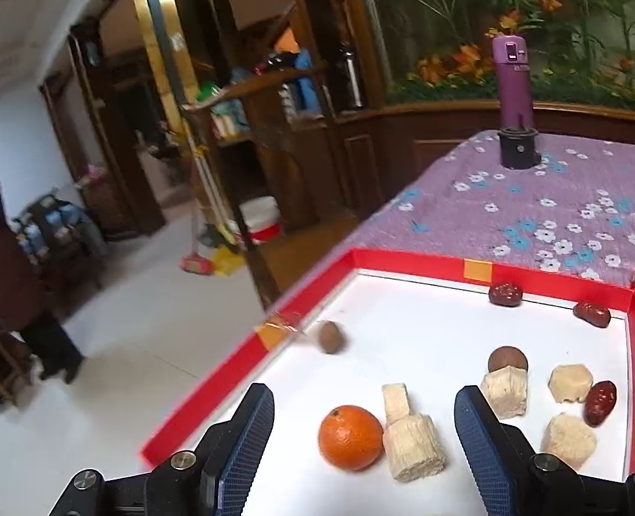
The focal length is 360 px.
Along the camera's viewing axis, the purple flowered cloth near [570, 201] is 37.8cm out.
The z-distance from the camera to the red-rimmed tray near [310, 299] is 30.4cm.
The camera sees the purple bottle near [513, 85] at a depth of 50.5cm.
The picture puts the small brown fruit near [331, 337] at a depth of 25.8cm.
The camera is separated from the point at [238, 306] by 182.2cm.
